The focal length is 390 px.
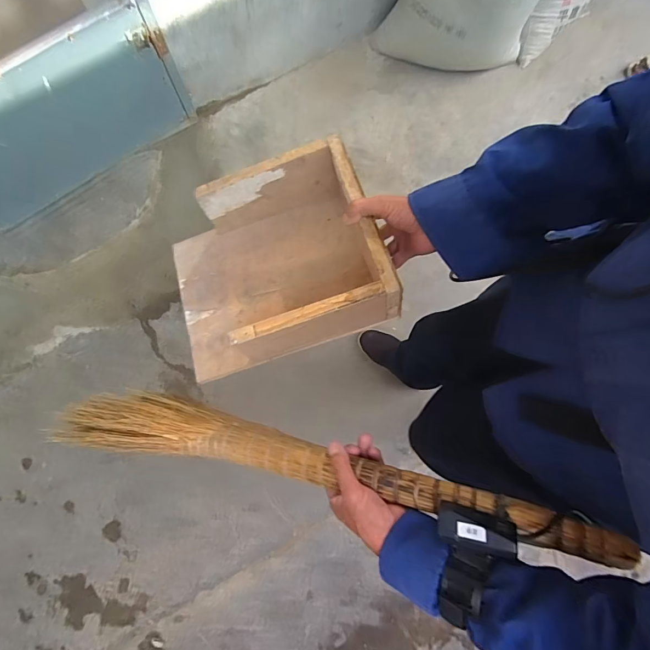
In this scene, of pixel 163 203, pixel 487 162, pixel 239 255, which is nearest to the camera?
pixel 487 162

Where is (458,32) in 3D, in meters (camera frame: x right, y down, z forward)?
(0.430, -0.958, 1.223)

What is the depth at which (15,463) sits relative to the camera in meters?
1.205

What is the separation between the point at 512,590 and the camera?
0.369m

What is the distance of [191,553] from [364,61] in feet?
5.975

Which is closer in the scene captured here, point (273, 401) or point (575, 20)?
point (273, 401)

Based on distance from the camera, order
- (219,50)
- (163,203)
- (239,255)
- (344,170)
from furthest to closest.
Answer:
(163,203) > (219,50) > (239,255) > (344,170)

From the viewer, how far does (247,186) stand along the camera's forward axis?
52.8cm

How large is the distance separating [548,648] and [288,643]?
1147mm

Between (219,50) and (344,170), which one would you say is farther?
(219,50)

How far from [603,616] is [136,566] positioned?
1.263 metres

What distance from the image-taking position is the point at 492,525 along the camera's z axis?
0.394 m

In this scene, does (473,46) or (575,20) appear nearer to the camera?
(473,46)

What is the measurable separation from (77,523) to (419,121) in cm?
176.9

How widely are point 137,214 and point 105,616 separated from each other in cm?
122.6

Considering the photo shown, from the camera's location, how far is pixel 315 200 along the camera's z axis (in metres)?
0.610

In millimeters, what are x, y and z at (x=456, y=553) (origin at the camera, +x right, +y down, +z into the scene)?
(124, 217, 406)

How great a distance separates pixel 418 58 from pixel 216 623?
1.958 m

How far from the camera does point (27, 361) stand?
48.53 inches

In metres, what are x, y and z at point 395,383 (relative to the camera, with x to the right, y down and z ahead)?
(0.215, 0.172, 1.254)

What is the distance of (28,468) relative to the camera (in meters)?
1.212

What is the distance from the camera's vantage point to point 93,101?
1046mm

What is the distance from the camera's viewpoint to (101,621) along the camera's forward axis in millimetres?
1151
